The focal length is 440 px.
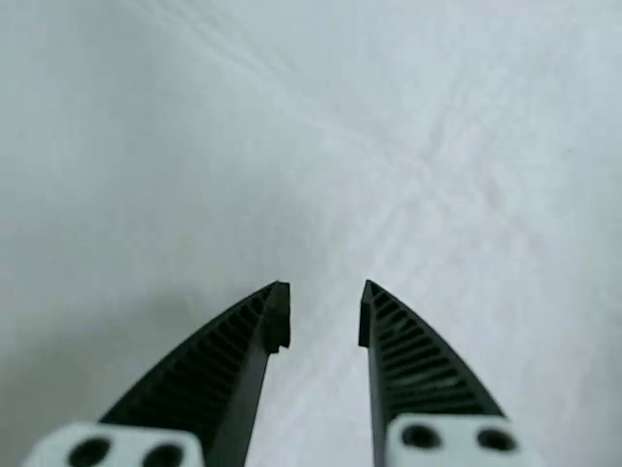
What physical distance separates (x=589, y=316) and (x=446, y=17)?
13.3 centimetres

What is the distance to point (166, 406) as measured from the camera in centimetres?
8.4

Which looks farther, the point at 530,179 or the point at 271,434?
the point at 530,179

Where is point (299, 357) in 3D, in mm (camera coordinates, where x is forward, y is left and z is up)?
(153, 4, -43)

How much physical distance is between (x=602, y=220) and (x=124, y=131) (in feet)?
0.615

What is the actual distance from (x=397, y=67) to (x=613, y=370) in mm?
141

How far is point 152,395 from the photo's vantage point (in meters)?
0.086

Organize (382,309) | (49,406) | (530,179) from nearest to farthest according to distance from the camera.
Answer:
(382,309)
(49,406)
(530,179)

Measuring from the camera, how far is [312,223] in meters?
0.164

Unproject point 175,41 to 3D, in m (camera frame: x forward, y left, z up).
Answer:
(0.178, 0.055, 0.077)

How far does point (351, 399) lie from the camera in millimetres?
151

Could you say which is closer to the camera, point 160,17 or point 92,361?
point 92,361

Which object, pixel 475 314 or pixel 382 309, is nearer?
pixel 382 309

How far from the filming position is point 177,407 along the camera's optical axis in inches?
3.32

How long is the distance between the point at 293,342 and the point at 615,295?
12.2 centimetres

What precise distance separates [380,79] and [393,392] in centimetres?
13.3

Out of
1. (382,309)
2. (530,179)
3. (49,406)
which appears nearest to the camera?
(382,309)

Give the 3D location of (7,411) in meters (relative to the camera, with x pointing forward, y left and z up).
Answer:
(0.144, 0.100, -0.059)

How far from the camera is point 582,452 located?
15.2cm

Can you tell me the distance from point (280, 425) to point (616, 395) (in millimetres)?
120

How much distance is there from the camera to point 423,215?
0.549 ft

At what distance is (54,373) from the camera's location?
148 mm

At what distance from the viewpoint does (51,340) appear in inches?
5.90
